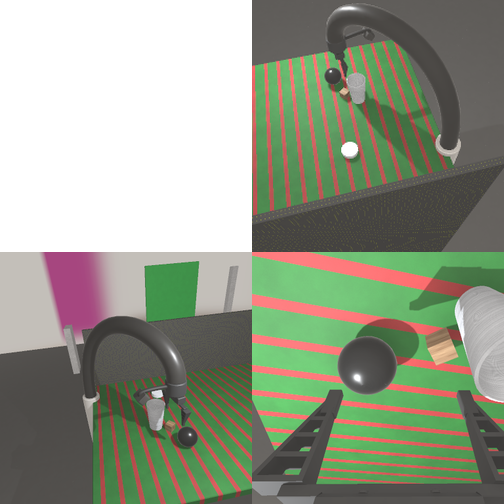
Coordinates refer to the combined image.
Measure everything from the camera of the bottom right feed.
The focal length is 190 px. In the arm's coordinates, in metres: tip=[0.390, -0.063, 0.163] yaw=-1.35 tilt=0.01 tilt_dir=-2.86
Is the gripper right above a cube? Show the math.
Cube: pixel (441, 346)
Where the gripper would land: (400, 329)
Error right in the image ≈ 0.049 m
Error up in the image ≈ -0.007 m
Image right, in the arm's axes = (cos(yaw), sin(yaw)) = (cos(-1.35), sin(-1.35)) = (0.219, -0.976)
Image up, in the arm's axes = (-sin(yaw), cos(yaw)) = (0.976, 0.219)
Move = error right * image right + error up * image up = 0.049 * (0.219, -0.976) + (-0.007) * (0.976, 0.219) = (0.004, -0.049) m
New position = tip + move = (0.390, -0.063) + (0.004, -0.049) = (0.394, -0.112) m
Length of the move = sqrt(0.004^2 + (-0.049)^2) = 0.049 m
Lined up (within 0.02 m)? 0.049 >= 0.02, so no
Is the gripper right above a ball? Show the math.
Ball: pixel (367, 365)
Where the gripper would land: (400, 329)
Error right in the image ≈ -0.035 m
Error up in the image ≈ -0.009 m
Image right, in the arm's axes = (cos(yaw), sin(yaw)) = (cos(-1.35), sin(-1.35)) = (0.219, -0.976)
Image up, in the arm's axes = (-sin(yaw), cos(yaw)) = (0.976, 0.219)
Move = error right * image right + error up * image up = -0.035 * (0.219, -0.976) + (-0.009) * (0.976, 0.219) = (-0.016, 0.032) m
New position = tip + move = (0.390, -0.063) + (-0.016, 0.032) = (0.374, -0.031) m
Length of the move = sqrt((-0.016)^2 + 0.032^2) = 0.036 m
Lined up (within 0.02 m)? 0.036 >= 0.02, so no
